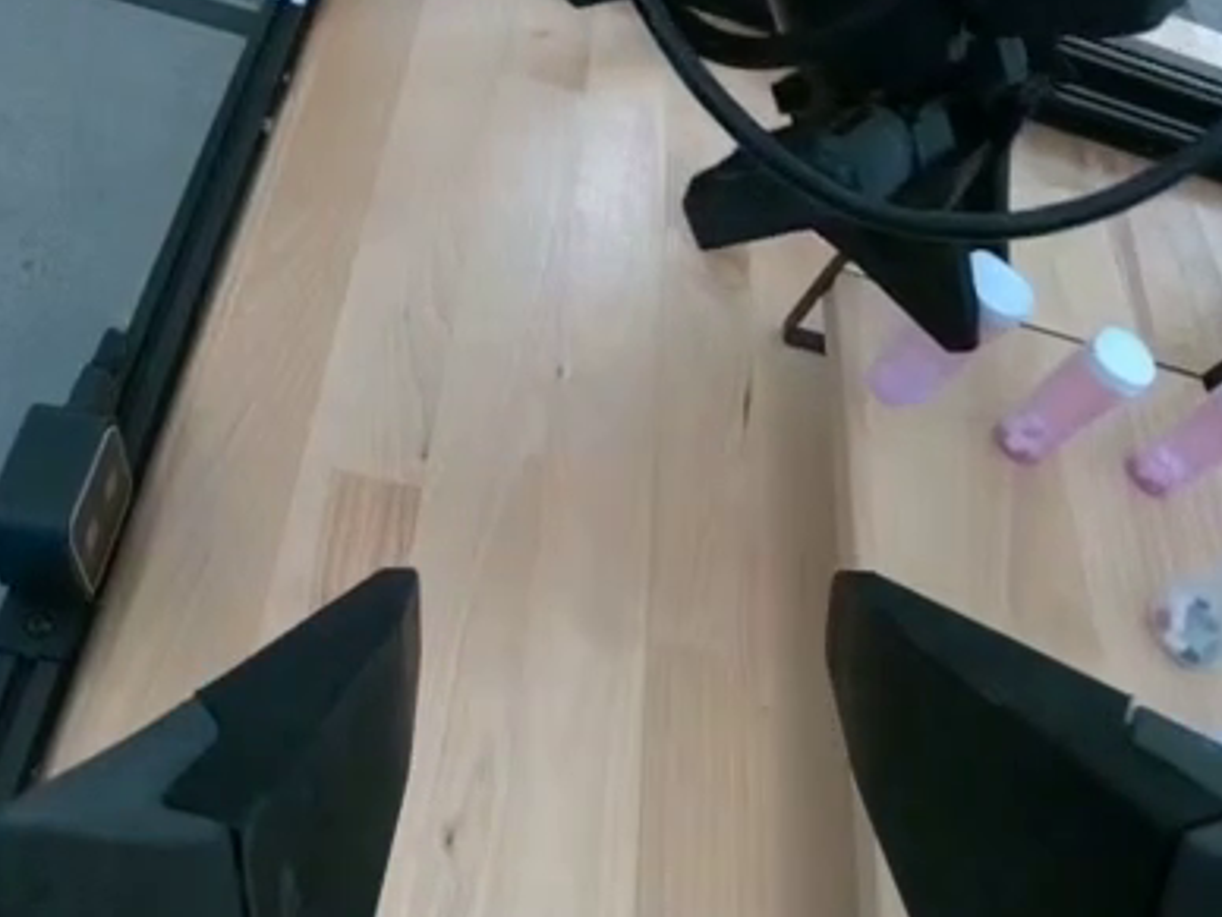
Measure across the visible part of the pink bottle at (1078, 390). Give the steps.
Physical size ≈ 6.6 cm
Opposite edges: (998, 444), (1145, 346)
Size in pixels = √((1145 − 998)² + (444 − 346)²) = 177 px
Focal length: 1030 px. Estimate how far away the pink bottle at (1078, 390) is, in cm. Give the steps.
Depth = focal length × physical size / size in pixels = 1030 × 6.6 / 177 = 38.4 cm
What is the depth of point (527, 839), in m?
0.338
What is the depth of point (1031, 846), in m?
0.073
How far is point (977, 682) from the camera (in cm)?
8.2
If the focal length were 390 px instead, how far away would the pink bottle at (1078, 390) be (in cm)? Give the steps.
Depth = focal length × physical size / size in pixels = 390 × 6.6 / 177 = 14.5 cm
